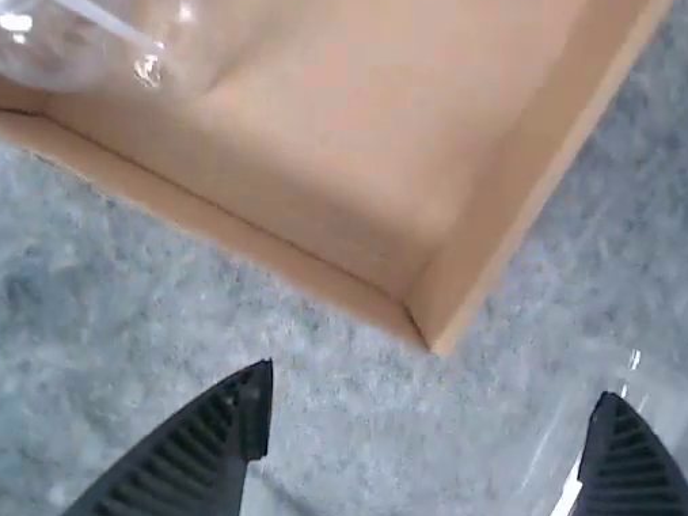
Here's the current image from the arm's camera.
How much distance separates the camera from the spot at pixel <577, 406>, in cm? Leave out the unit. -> 22.8
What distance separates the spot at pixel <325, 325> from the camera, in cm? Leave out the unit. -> 22.5
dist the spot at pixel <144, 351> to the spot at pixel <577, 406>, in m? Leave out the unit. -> 0.163
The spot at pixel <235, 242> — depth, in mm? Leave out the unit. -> 194
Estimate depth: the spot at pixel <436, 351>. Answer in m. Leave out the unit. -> 0.166
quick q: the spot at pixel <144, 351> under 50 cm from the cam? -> Yep
